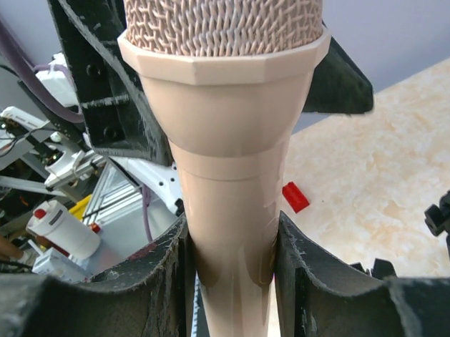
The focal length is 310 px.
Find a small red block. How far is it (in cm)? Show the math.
Pixel: (297, 199)
Opposite edges: (286, 185), (303, 208)
Size in the image = sqrt((303 - 286)^2 + (208 - 185)^2) = 29 px
Physical size ≈ 5.7 cm
Distance from the camera = focal length * physical size / size in the image = 310 * 5.7 / 29 = 60.9 cm
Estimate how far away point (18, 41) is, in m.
0.639
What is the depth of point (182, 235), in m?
0.109
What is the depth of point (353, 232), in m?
0.493
